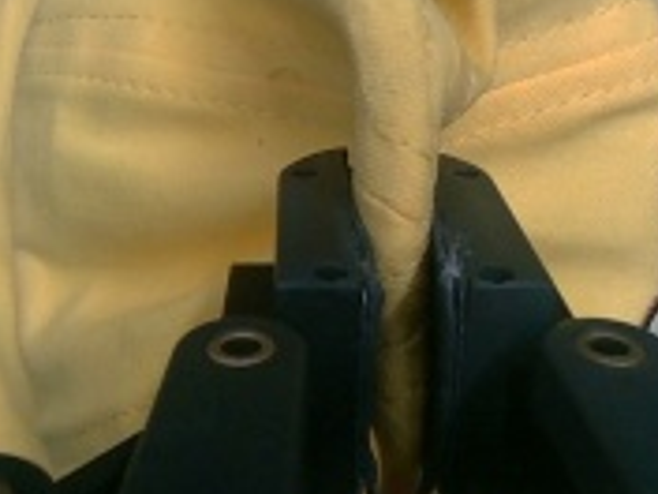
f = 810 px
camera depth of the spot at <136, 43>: 16 centimetres
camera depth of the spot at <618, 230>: 16 centimetres
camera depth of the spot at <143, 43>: 16 centimetres
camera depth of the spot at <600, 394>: 7 centimetres
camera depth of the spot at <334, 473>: 8 centimetres
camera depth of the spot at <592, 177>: 16 centimetres
